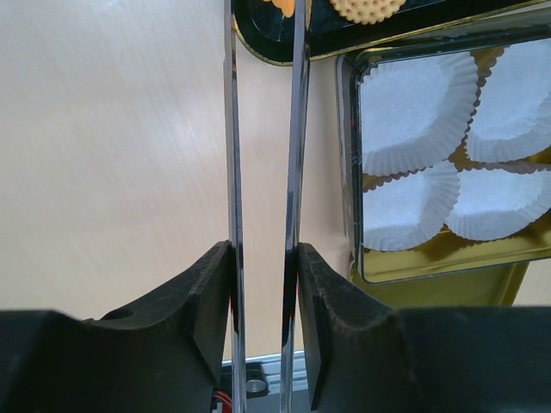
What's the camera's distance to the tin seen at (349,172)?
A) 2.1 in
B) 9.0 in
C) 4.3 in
B) 9.0 in
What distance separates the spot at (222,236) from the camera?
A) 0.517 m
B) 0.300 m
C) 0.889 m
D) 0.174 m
B) 0.300 m
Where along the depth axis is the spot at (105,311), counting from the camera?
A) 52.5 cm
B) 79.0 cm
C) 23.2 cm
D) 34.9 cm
D) 34.9 cm
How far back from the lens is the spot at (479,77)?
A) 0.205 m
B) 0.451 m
A) 0.205 m
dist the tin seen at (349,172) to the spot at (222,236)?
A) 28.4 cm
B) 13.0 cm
B) 13.0 cm
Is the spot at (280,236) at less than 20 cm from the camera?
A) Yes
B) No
B) No
